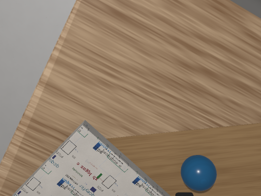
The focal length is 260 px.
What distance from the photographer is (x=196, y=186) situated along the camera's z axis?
11.15 inches

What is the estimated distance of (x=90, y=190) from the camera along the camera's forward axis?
298 mm

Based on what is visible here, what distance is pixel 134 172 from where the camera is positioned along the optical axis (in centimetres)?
29.5

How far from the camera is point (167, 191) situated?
325 millimetres

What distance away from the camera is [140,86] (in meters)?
0.30

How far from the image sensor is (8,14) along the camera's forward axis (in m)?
1.04

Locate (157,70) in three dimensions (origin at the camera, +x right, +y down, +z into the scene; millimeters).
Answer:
(30, -31, 293)

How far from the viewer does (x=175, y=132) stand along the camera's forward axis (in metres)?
0.31

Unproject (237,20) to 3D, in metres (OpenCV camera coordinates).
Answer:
(0.115, -0.084, 0.284)

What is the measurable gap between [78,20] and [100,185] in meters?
0.18

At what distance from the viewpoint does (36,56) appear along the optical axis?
3.549 ft

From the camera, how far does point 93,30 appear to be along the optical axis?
0.923 ft

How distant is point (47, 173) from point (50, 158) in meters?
0.02

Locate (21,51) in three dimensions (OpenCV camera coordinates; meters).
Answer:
(-0.453, -0.192, 1.075)

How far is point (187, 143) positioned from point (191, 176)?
0.04 meters

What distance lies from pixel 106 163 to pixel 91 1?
17.6cm

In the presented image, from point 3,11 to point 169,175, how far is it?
101.1cm
